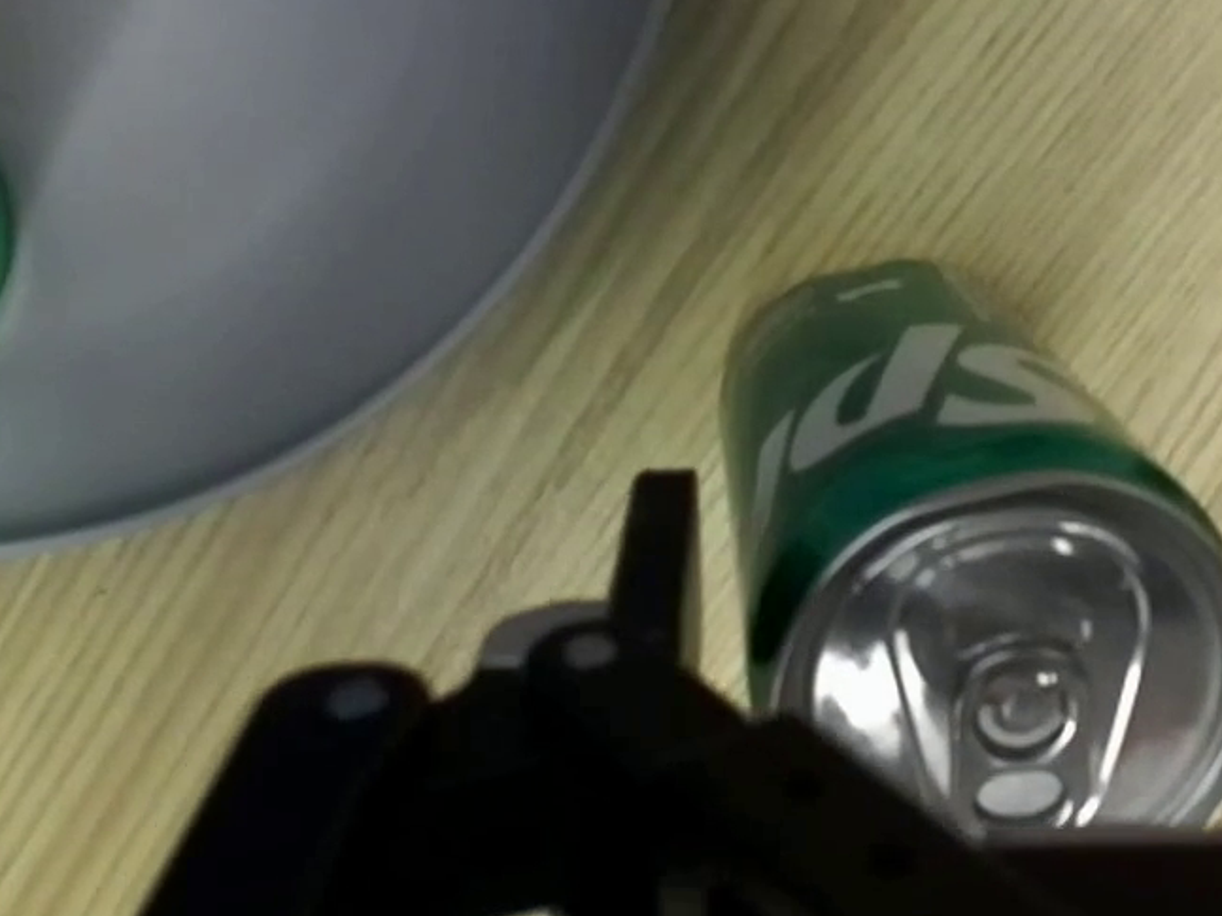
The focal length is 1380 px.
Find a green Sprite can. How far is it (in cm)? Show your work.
Position in the image: (1000, 612)
Edge pixels: (745, 574), (1211, 524)
Span in pixels = √((1211 − 745)² + (574 − 524)²) = 469 px
Actual span ≈ 5.4 cm
Depth = focal length × actual span ÷ span in pixels = 1380 × 5.4 ÷ 469 = 15.9 cm
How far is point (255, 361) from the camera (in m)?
0.236
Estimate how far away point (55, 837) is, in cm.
26.7
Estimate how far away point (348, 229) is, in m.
0.232
